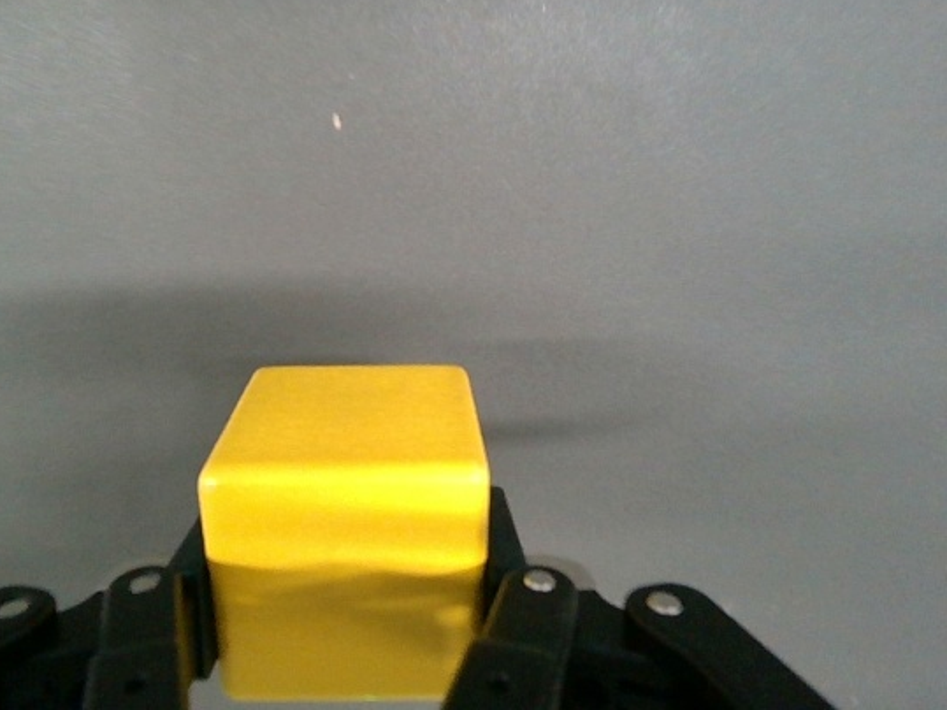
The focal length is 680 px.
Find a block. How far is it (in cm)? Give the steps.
Pixel: (345, 464)
Edge pixels: (204, 532), (487, 532)
Apparent size = 487 − 204 = 283 px
Physical size ≈ 4.8 cm
Distance = focal length × physical size / apparent size = 680 × 4.8 / 283 = 11.5 cm
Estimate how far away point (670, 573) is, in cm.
25.6
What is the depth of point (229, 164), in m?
0.223
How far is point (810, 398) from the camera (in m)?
0.243
